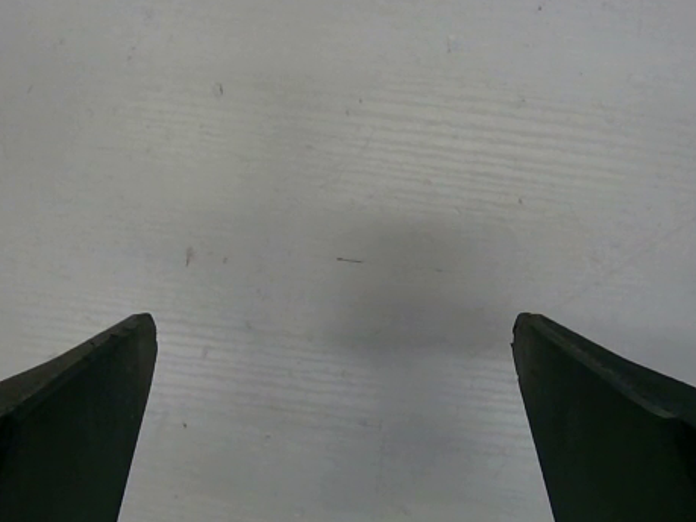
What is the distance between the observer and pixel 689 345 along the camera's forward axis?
21.0 centimetres

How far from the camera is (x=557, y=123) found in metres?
0.209

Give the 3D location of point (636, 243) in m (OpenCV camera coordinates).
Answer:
(0.101, -0.006, 0.209)

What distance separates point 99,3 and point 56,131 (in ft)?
0.170

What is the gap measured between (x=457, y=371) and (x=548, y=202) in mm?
69

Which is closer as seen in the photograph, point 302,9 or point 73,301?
point 302,9

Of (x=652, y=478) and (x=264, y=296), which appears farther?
(x=264, y=296)

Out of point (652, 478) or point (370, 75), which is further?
point (370, 75)

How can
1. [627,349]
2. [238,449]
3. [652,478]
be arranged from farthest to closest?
[238,449] > [627,349] > [652,478]

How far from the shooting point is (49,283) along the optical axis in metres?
0.237

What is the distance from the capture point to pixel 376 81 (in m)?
0.215

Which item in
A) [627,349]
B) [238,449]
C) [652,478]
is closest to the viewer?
[652,478]

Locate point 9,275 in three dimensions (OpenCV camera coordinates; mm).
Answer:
(-137, 6, 238)

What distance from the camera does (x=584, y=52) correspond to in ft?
0.675

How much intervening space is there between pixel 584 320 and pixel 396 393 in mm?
73

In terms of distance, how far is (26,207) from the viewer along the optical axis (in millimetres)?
235

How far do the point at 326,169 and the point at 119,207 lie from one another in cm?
8.3

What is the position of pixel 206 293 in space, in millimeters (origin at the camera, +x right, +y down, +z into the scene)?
(-54, 12, 230)

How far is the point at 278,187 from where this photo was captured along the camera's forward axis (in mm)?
223

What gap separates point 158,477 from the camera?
23.8cm

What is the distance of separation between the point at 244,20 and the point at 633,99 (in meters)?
0.142

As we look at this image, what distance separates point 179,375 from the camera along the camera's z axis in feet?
0.767

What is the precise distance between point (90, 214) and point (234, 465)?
0.113 meters
